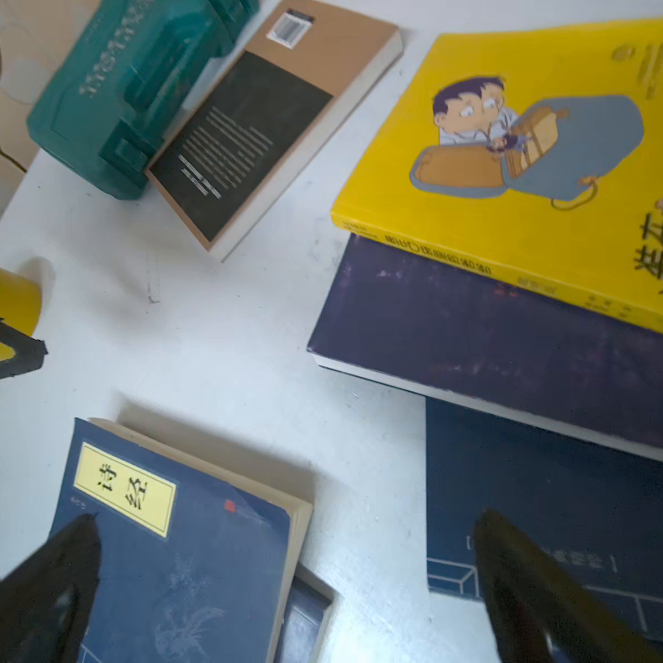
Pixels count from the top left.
To center the yellow cartoon book at column 571, row 161 on the tool axis, the gripper moves 5.6 inches right and 2.9 inches up.
The axial distance from the jaws to the yellow label at column 125, row 490 is 4.4 inches.
To center on the yellow label at column 125, row 490, the arm must translate left.
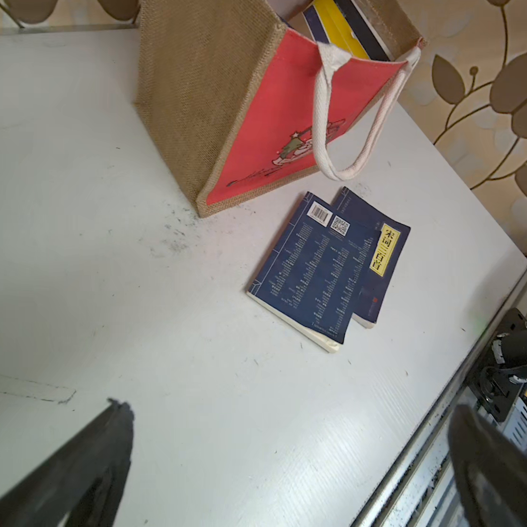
The axial distance from the jaws to the yellow-label book at column 384, row 252 is 14.3 inches.
To center on the yellow-label book at column 384, row 252, the arm must translate right.
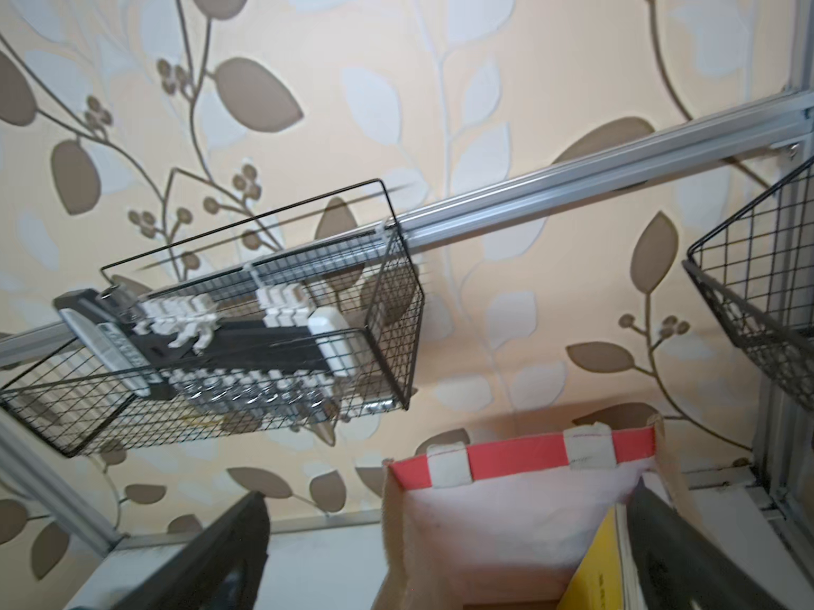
The axial distance from the jaws to the book at column 592, row 582 is 4.5 inches.
To center on the book at column 592, row 582, the arm must translate right.
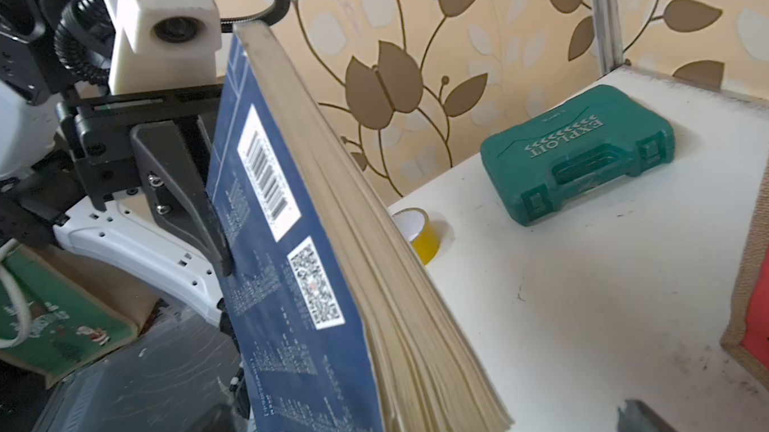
The axial distance from the jaws to the pages at column 424, row 424 is 0.7 inches.
